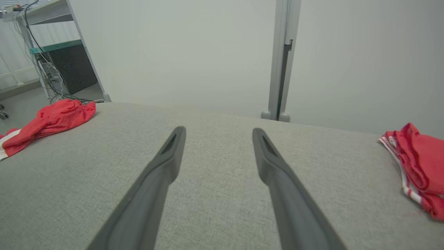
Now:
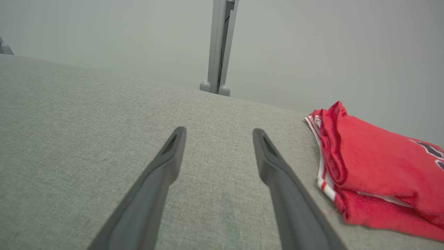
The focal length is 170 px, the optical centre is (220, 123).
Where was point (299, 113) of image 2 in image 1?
[372, 135]
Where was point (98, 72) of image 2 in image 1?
[197, 113]
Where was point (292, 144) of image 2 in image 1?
[373, 161]
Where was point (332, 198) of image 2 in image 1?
[418, 201]
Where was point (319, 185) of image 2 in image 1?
[405, 192]
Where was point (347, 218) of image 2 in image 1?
[435, 216]
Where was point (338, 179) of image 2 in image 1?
[421, 186]
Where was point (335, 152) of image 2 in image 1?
[415, 166]
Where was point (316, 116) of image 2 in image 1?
[390, 137]
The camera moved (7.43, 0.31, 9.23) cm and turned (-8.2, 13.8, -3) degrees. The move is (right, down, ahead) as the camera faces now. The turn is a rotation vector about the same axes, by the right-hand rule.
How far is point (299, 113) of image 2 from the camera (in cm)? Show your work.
Match in image 1: (372, 135)
Lens distortion: too large to triangulate
Estimated depth: about 29.6 cm
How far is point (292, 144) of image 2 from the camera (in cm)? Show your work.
Match in image 1: (373, 161)
Lens distortion: too large to triangulate
Estimated depth: about 21.7 cm
